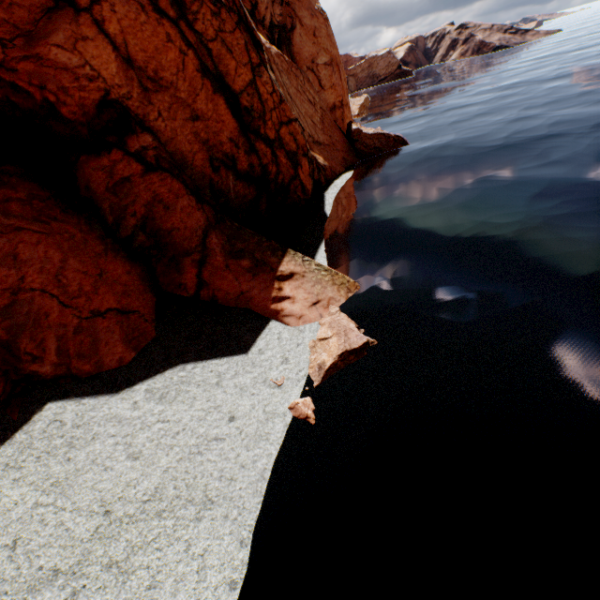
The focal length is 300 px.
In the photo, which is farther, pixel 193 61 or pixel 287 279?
pixel 193 61

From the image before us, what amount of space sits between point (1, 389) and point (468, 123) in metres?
37.8

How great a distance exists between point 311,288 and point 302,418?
5.16 meters

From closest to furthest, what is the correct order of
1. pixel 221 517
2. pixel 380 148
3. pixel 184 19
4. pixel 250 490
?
pixel 221 517, pixel 250 490, pixel 184 19, pixel 380 148

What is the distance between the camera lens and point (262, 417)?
808 cm

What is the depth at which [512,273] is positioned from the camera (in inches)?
423

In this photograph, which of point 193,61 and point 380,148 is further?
point 380,148

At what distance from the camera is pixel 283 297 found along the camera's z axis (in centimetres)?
1124

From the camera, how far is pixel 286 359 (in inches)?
377

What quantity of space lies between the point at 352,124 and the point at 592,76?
29387 mm

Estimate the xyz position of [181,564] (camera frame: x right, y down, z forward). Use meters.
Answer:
(-2.28, 5.10, 5.78)

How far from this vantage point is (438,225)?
1470cm

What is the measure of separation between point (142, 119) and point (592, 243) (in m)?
18.0

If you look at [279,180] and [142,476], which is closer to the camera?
[142,476]

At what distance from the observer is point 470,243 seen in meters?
12.8

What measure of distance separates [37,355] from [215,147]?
38.9 feet

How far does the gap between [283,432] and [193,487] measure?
2363mm

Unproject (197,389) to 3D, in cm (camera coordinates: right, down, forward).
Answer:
(-289, 252, 845)

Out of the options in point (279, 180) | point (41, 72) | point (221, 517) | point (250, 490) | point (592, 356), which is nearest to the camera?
point (221, 517)

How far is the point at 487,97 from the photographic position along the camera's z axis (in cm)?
3716

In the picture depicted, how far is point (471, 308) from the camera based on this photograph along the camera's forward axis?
9.84m

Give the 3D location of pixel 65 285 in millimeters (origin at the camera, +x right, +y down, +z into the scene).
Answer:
(-7058, -437, 9016)

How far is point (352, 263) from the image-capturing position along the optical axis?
13688 mm
